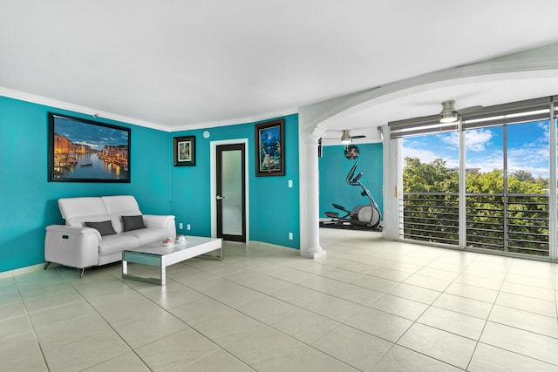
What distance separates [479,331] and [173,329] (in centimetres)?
242

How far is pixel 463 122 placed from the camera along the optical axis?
4.99 m

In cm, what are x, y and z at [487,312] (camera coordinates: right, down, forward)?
(189, 114, 257)

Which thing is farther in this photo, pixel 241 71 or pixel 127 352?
pixel 241 71

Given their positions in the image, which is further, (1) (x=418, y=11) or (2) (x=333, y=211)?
(2) (x=333, y=211)

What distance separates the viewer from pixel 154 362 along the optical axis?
185 centimetres

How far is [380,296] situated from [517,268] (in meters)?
2.43

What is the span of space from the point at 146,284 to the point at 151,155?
3170 millimetres

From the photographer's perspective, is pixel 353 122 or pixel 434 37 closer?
pixel 434 37

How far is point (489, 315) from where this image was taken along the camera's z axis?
8.20 ft

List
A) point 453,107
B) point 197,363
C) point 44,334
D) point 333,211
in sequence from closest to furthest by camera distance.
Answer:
1. point 197,363
2. point 44,334
3. point 453,107
4. point 333,211

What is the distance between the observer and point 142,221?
16.0 ft

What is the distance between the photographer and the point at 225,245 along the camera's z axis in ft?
18.0

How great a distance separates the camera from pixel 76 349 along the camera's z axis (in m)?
2.01

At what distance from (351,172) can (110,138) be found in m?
6.05

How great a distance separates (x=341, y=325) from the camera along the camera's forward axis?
233cm

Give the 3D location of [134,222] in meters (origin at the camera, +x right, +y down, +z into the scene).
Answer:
(-2.40, 0.61, 4.72)

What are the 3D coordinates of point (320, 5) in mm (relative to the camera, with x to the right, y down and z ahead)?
(299, -1303, 2053)

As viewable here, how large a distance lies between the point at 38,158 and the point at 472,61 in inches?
222

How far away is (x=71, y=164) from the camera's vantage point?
14.5 ft

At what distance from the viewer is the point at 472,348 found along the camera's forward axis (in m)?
2.00

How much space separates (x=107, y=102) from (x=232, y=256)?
3.07 metres

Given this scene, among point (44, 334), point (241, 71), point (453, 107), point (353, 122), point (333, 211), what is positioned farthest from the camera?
point (333, 211)
